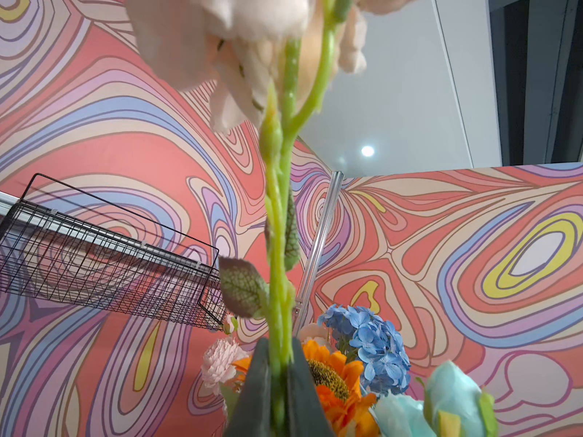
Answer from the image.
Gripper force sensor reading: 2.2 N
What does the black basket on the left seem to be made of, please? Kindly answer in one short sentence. The basket seems to be made of metal wire.
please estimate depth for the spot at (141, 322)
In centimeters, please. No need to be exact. 53 centimetres
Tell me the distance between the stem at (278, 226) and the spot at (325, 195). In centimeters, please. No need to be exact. 93 centimetres
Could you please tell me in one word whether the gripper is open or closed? Closed
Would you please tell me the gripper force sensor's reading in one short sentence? The gripper force sensor reads 2.2 N.
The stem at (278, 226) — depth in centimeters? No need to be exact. 7 centimetres
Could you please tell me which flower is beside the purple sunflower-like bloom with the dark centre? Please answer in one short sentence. The sunflower-like bloom is actually orange rather than purple, and a cluster of blue flowers is beside it.
